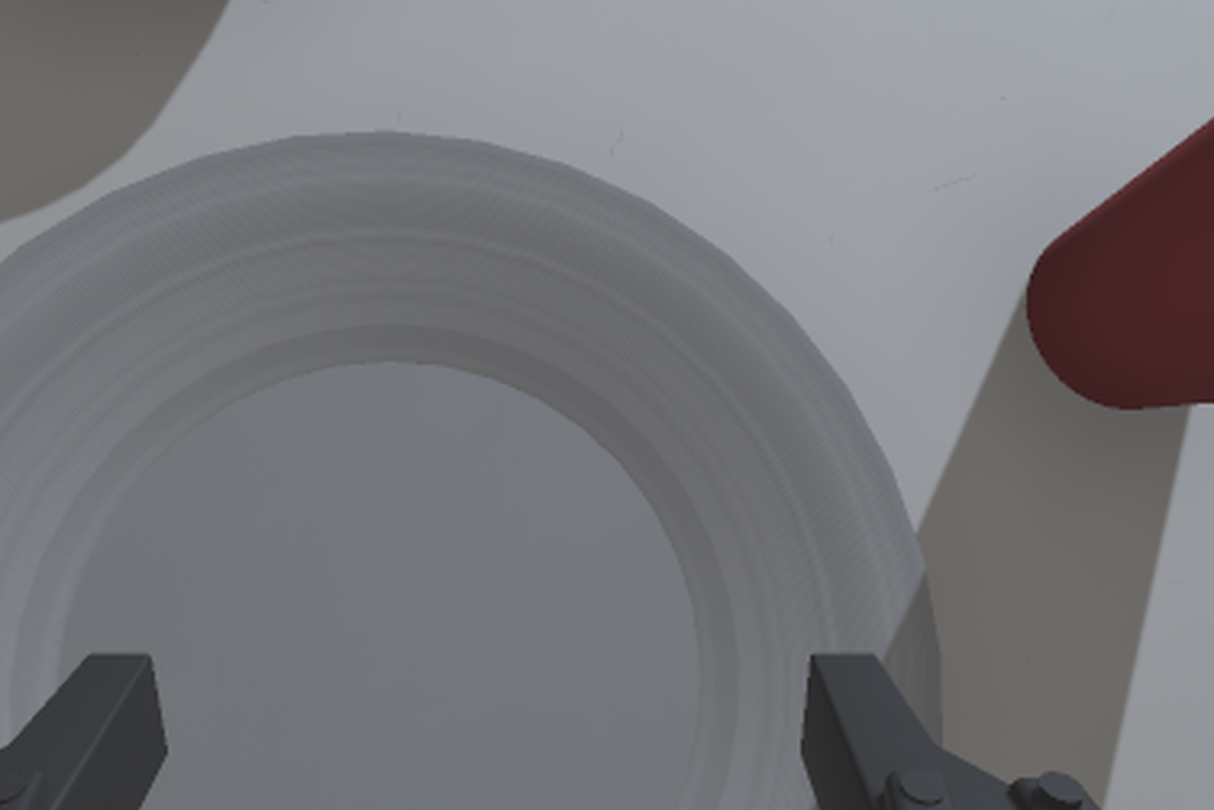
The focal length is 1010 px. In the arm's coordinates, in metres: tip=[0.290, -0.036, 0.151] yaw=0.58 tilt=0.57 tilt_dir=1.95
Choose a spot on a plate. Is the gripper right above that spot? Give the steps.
Plate: at (382, 653)
Where the gripper would land: (457, 657)
Gap right in the picture ~ -0.017 m
Gap up in the picture ~ 0.002 m
Picture right, in the arm's axes = (cos(yaw), sin(yaw)) = (cos(0.58), sin(0.58)) = (0.836, 0.548)
Picture up, in the arm's axes = (-sin(yaw), cos(yaw)) = (-0.548, 0.836)
Move = gap right * picture right + gap up * picture up = -0.017 * (0.836, 0.548) + 0.002 * (-0.548, 0.836) = (-0.015, -0.008) m
New position = tip + move = (0.290, -0.036) + (-0.015, -0.008) = (0.275, -0.044) m
Distance to move = sqrt((-0.015)**2 + (-0.008)**2) = 0.017 m
Lined up (within 0.02 m)? 0.017 < 0.02, so yes
